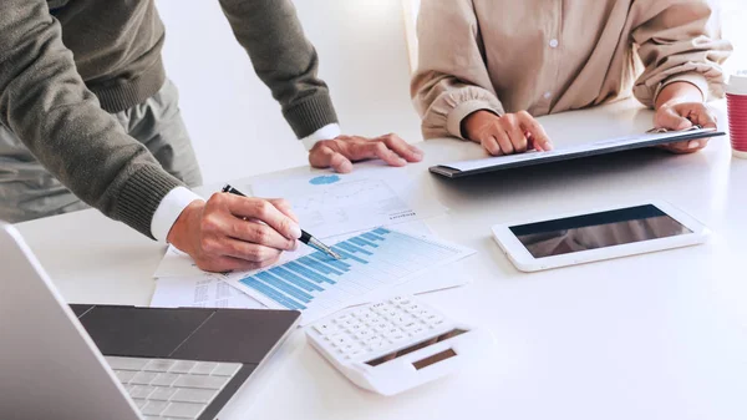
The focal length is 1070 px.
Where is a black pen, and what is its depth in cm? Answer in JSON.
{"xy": [304, 233], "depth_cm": 103.8}
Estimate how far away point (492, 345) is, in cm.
82.9
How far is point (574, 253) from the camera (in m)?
0.940
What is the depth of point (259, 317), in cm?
90.1
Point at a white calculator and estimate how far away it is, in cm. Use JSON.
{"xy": [394, 344], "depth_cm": 83.4}
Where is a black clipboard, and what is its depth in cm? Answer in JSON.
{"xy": [573, 151], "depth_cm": 108.1}
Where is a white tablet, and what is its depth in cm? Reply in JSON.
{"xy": [598, 236], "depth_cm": 96.7}
